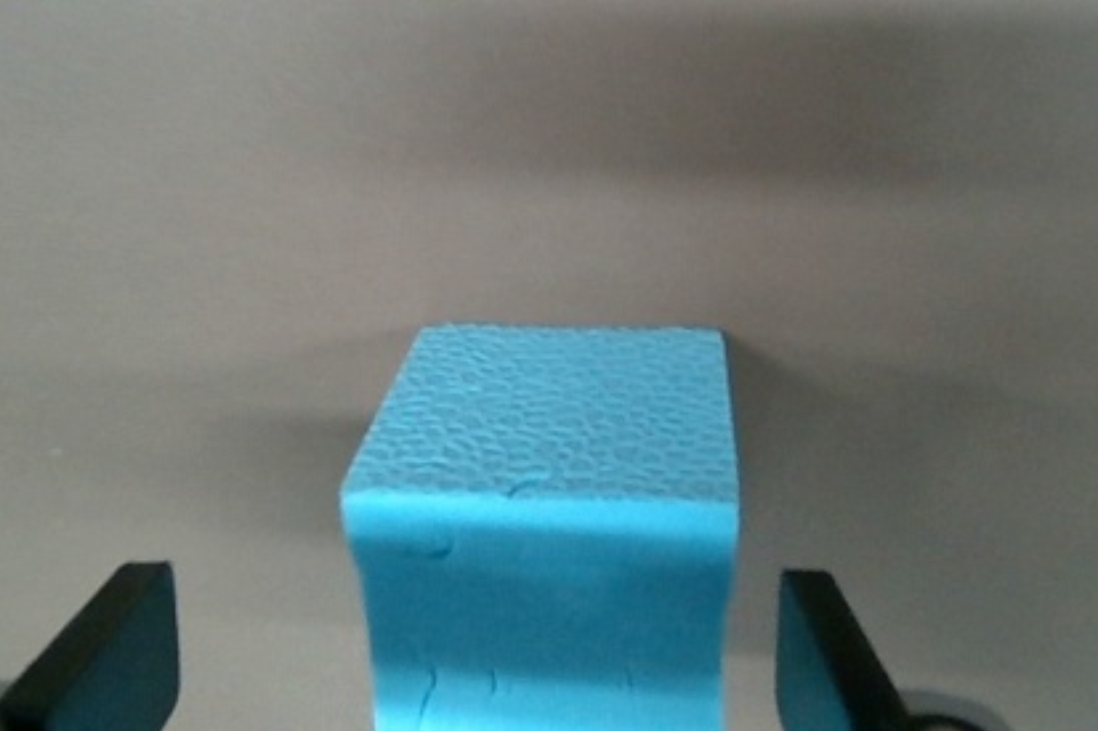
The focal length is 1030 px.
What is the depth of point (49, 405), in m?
0.228
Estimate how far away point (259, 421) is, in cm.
22.4
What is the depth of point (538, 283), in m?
0.207
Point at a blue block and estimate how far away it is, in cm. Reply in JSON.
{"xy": [538, 493], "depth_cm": 15.9}
